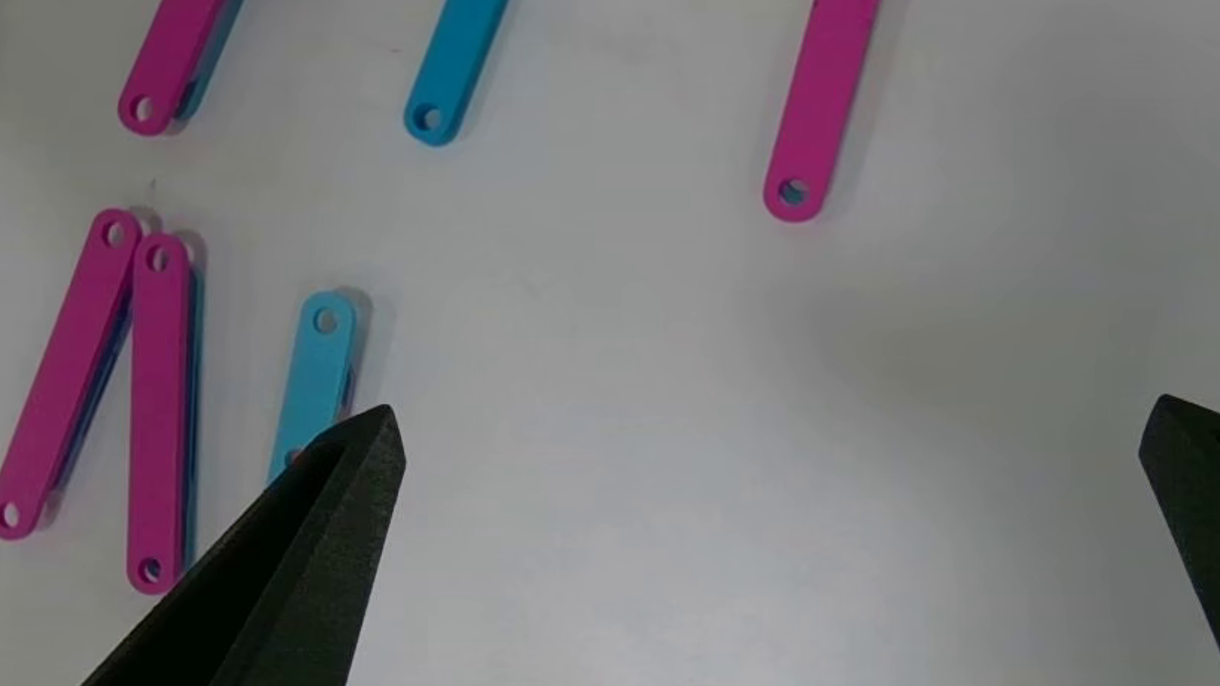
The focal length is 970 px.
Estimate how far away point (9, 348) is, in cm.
36.7
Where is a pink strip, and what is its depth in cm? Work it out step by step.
Pixel: (84, 324)
Opposite edges: (5, 539), (128, 213)
Apparent size = √((128 − 5)² + (539 − 213)²) = 348 px
True size ≈ 12.9 cm
Distance from the camera = focal length × true size / apparent size = 970 × 12.9 / 348 = 36.0 cm
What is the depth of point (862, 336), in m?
0.314
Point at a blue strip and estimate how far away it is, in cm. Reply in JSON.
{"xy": [434, 96], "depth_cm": 32.8}
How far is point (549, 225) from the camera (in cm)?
33.1
